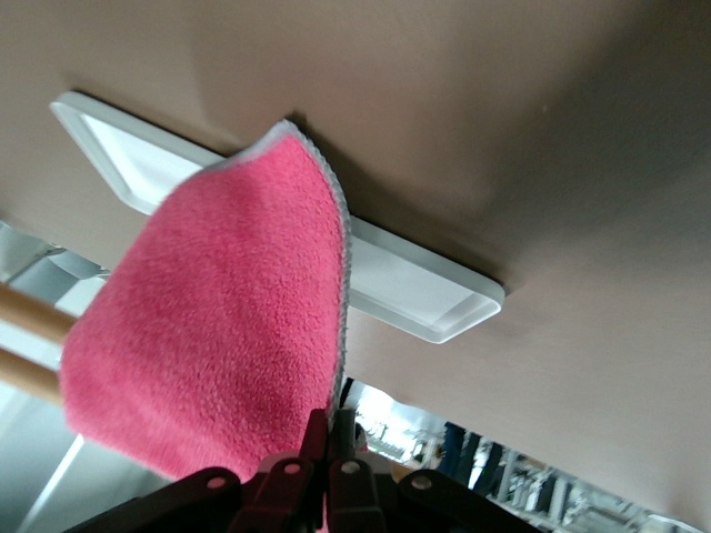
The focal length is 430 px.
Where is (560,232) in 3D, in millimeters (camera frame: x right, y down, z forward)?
(71, -14, 151)

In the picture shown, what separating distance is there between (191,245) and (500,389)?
28.6 centimetres

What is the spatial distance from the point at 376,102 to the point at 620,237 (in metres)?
0.091

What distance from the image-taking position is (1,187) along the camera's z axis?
425 millimetres

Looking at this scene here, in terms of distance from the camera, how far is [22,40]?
17.8cm

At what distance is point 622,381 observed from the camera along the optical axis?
0.813 ft

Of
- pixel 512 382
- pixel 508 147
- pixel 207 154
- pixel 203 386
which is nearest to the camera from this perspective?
pixel 508 147

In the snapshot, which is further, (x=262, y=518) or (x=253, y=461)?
(x=253, y=461)

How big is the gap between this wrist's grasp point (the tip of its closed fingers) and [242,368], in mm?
44

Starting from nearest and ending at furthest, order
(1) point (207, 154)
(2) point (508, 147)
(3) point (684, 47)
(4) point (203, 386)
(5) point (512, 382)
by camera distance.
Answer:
(3) point (684, 47) < (2) point (508, 147) < (4) point (203, 386) < (1) point (207, 154) < (5) point (512, 382)

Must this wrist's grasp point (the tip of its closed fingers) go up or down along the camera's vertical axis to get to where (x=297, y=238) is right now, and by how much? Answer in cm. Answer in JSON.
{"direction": "up", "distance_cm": 7.6}

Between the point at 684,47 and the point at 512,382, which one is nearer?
the point at 684,47

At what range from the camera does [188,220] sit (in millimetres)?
181

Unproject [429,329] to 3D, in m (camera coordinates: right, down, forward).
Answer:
(0.046, 0.038, 0.281)

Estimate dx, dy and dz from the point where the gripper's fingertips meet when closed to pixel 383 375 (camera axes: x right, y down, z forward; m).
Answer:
(0.039, 0.060, 0.341)

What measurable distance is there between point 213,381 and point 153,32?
5.03 inches

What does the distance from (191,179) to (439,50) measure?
0.402 feet

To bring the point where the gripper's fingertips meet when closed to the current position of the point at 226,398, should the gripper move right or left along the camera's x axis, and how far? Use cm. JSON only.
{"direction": "left", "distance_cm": 4.3}

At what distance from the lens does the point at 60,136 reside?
25.3cm

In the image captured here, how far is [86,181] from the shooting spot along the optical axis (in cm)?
30.7

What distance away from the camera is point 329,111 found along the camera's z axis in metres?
0.143

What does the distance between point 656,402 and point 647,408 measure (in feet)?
0.051

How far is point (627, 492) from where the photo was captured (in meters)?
0.578

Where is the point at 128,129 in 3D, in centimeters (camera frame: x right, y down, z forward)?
(-10.6, -6.5, 19.5)

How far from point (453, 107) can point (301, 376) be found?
0.114m

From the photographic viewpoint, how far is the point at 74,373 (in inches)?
7.09
